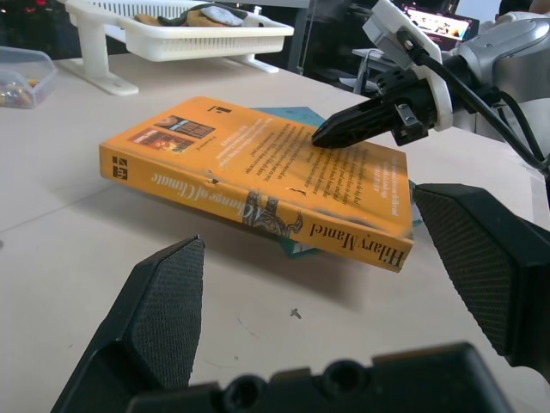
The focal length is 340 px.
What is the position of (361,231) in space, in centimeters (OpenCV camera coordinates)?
(5.8, 1.5, 22.6)

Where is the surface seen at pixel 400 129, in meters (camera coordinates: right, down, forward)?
(0.104, -0.065, 0.281)

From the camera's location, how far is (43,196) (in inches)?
10.87

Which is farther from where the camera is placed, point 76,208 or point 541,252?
point 76,208

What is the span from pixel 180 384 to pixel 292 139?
0.887ft

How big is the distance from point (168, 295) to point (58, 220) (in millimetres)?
228

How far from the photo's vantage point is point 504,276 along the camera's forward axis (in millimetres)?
64

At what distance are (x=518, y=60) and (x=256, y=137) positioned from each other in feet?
0.705

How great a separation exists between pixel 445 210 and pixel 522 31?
0.265 meters

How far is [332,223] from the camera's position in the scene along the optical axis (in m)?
0.229

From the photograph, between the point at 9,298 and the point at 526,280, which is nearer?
the point at 526,280

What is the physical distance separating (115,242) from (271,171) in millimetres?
128

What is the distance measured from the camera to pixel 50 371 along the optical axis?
173mm

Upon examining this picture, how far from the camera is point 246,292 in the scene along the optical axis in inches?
9.11

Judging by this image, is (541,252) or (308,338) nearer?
(541,252)

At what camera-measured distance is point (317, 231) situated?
0.234 meters

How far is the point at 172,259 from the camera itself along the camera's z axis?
0.280 ft

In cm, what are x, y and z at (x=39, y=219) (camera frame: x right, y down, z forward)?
(-18.0, 0.9, 25.6)

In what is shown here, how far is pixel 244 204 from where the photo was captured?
236 millimetres

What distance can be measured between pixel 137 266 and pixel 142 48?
1.596ft

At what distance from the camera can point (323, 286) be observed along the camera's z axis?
0.255 m
